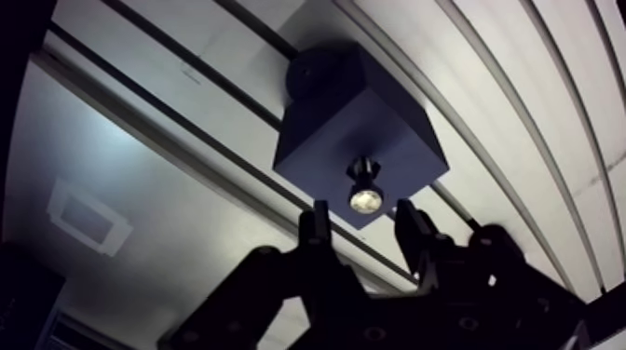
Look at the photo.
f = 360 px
How far does the camera sit from the point at (464, 320)? [centimeters]
8.1
How far does the camera sit from the point at (135, 327)? [centimeters]
52.0
How far does the camera sit from the point at (289, 159)? [centimeters]
20.0
How far does the camera sit from the point at (518, 49)? [centimeters]
21.0
